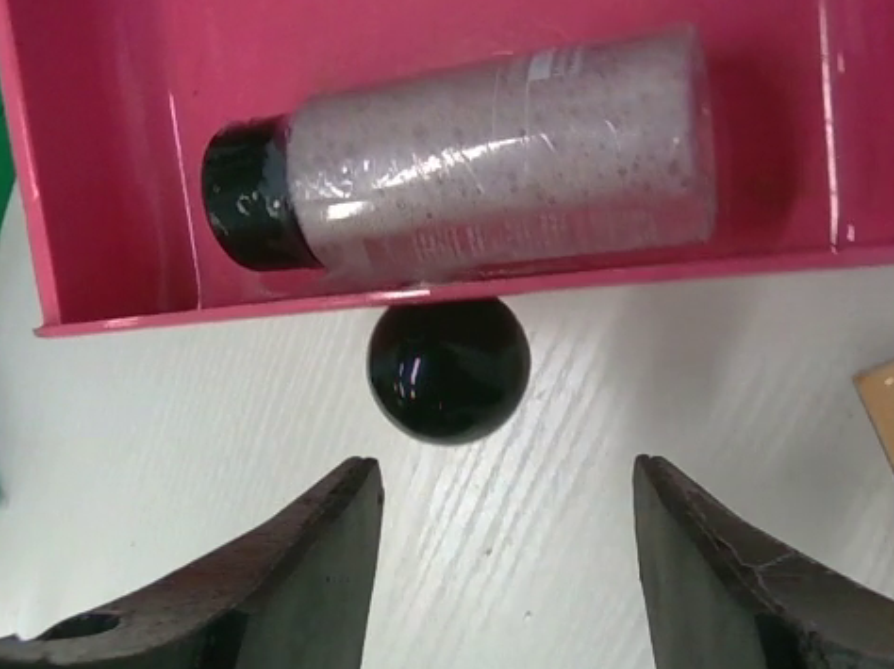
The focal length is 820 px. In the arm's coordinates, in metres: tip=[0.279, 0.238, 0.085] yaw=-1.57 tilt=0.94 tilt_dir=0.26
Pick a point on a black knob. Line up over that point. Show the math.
Black knob: at (447, 368)
Spot straight below the gripper: (600, 442)
Gap right in the picture ≈ -0.006 m
Gap up in the picture ≈ 0.019 m
Picture right, in the arm's axes = (cos(yaw), sin(yaw)) = (cos(-1.57), sin(-1.57)) = (0.001, -1.000)
Picture up, in the arm's axes = (-sin(yaw), cos(yaw)) = (1.000, 0.001)
Move = gap right × picture right + gap up × picture up = -0.006 × (0.001, -1.000) + 0.019 × (1.000, 0.001) = (0.019, 0.006) m
New position = tip + move = (0.279, 0.238) + (0.019, 0.006) = (0.298, 0.244) m
Length of the move = √(0.019² + 0.006²) = 0.01992 m
Lined up before moving (within 0.02 m)? 0.01992 < 0.02, so yes
